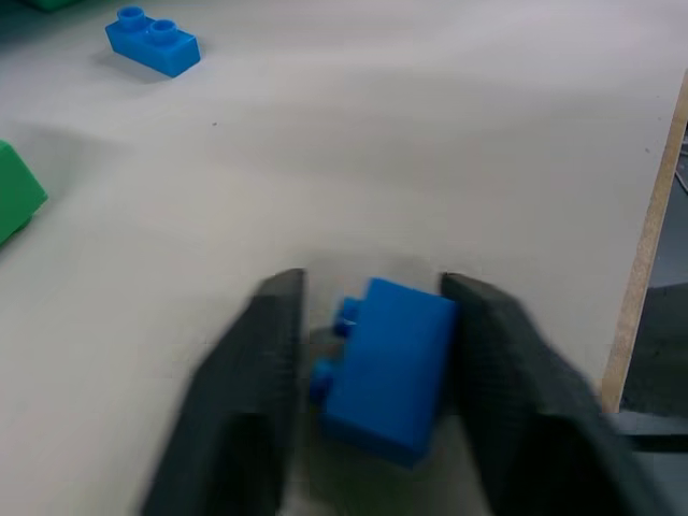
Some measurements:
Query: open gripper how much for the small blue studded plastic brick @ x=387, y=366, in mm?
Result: 21mm.
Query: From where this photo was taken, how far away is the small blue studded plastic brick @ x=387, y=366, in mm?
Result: 84mm.
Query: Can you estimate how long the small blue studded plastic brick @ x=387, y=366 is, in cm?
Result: 3.4cm.
